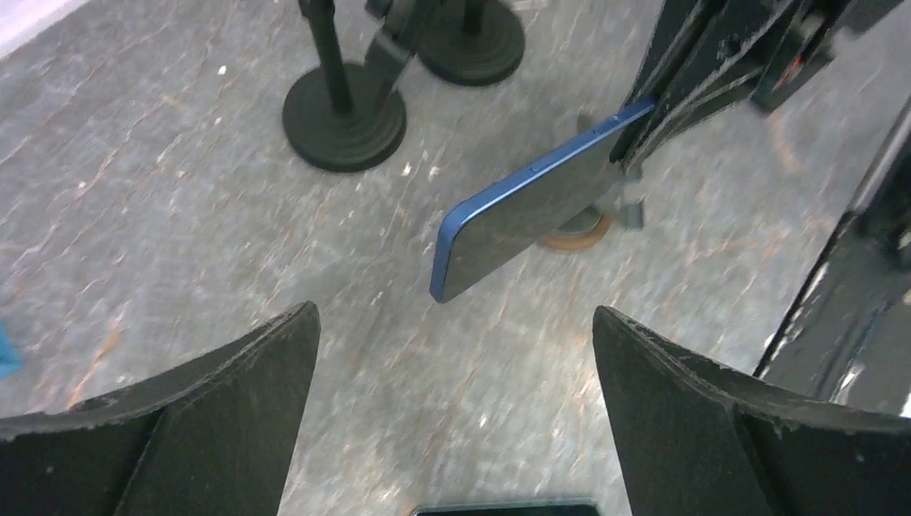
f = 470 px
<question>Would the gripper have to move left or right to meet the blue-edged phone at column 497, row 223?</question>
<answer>right</answer>
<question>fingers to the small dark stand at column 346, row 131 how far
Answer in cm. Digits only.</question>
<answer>31.1</answer>
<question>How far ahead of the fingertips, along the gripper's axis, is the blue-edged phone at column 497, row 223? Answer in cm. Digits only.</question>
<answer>5.9</answer>
